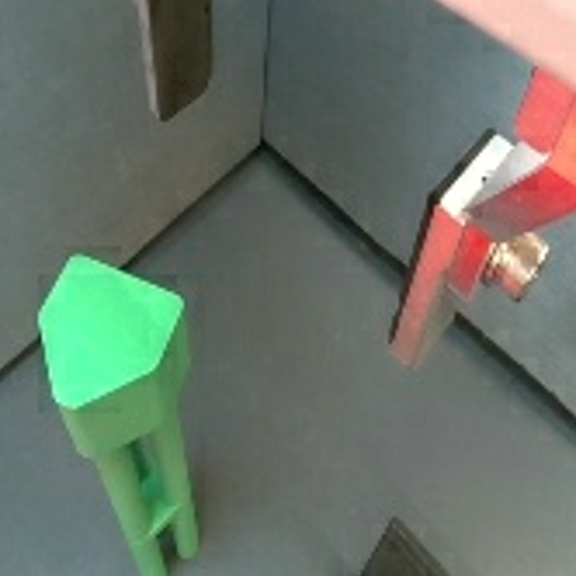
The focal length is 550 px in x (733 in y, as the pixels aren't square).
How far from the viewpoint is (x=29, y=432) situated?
0.30 metres

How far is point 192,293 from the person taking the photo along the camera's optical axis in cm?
35.0

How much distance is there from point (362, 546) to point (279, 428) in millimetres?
65

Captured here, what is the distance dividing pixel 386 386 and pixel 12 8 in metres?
0.27

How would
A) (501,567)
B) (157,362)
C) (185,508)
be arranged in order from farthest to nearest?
1. (501,567)
2. (185,508)
3. (157,362)

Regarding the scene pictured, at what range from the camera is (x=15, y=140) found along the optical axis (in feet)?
1.01

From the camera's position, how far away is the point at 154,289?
164 millimetres

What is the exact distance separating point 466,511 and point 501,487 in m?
0.02

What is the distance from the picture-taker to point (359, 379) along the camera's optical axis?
12.86 inches

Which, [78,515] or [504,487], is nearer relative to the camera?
[78,515]

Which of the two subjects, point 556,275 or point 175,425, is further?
point 556,275

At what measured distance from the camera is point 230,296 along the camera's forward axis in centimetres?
35.0

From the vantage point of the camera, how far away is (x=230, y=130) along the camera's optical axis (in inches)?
15.54

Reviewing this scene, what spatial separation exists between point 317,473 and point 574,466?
0.14 meters

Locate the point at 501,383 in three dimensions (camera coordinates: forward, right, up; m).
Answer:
(0.331, 0.126, -0.043)

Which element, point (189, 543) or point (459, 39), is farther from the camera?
point (459, 39)

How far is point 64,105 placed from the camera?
1.055 ft

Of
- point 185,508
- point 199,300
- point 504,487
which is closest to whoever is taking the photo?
point 185,508

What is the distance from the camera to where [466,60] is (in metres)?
0.30

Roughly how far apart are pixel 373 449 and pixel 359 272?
9.6 centimetres

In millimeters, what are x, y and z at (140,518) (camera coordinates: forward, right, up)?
(214, -60, -70)

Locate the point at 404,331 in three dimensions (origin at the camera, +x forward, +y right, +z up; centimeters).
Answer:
(13.8, 2.9, -0.8)

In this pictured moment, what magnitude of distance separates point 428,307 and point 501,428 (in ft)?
0.71
